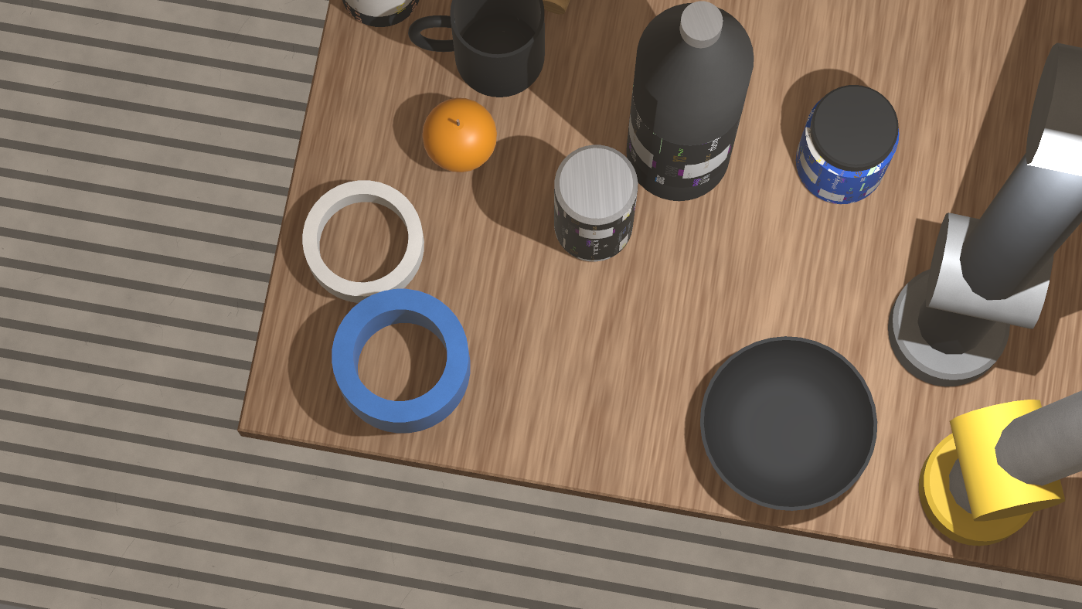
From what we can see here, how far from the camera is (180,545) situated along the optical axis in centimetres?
252.5

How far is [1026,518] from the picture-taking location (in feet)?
6.11

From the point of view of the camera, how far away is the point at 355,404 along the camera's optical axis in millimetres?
1869

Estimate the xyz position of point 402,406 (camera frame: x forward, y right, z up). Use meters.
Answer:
(1.869, -0.111, -0.082)

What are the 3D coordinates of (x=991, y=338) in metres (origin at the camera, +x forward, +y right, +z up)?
(1.894, 0.366, -0.027)

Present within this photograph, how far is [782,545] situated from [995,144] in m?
0.69

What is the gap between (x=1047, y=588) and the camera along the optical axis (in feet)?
8.24

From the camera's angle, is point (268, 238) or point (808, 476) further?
point (268, 238)

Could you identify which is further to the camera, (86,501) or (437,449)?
(86,501)

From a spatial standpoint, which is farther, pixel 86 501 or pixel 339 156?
pixel 86 501

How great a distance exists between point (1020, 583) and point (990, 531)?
686 millimetres

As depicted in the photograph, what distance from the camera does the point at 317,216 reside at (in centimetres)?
193.1

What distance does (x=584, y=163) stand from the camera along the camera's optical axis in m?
1.84

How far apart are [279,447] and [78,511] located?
228 mm

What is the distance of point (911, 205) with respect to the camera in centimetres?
195.7

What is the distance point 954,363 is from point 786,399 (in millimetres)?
139

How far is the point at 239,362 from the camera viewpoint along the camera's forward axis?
2.57 m
